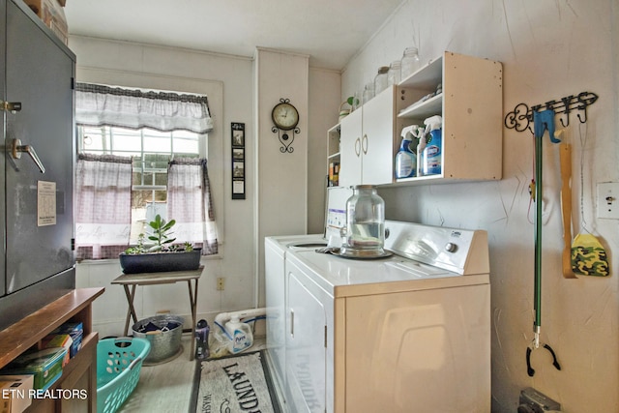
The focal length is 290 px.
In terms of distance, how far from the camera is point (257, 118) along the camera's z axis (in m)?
2.65

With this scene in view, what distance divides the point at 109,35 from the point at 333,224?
7.82ft

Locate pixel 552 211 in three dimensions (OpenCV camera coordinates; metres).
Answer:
(0.88, 0.02, 1.07)

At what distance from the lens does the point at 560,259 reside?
1.04m

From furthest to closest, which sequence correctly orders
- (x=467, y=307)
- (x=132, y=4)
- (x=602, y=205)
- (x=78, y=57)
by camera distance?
(x=78, y=57) → (x=132, y=4) → (x=467, y=307) → (x=602, y=205)

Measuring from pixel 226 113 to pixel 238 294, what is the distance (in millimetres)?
1716

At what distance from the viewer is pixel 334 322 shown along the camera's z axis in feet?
3.27

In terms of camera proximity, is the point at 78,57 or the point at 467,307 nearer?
the point at 467,307

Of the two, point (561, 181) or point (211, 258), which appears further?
point (211, 258)

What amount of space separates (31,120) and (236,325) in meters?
1.90

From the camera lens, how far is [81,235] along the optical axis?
2422mm

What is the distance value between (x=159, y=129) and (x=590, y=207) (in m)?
2.82

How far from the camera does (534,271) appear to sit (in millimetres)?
1099

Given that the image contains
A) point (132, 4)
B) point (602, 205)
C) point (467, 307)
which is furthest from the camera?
point (132, 4)

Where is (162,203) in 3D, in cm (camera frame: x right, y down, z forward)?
(-133, -3, 265)

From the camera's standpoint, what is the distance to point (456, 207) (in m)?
1.51

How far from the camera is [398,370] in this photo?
1045 millimetres

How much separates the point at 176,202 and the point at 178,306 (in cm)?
94

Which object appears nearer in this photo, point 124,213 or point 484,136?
point 484,136

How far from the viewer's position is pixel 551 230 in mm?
1073

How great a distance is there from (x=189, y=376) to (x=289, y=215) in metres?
1.45

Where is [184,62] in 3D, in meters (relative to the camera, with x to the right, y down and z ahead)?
(-1.13, -1.30, 2.66)

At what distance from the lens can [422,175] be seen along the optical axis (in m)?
1.35
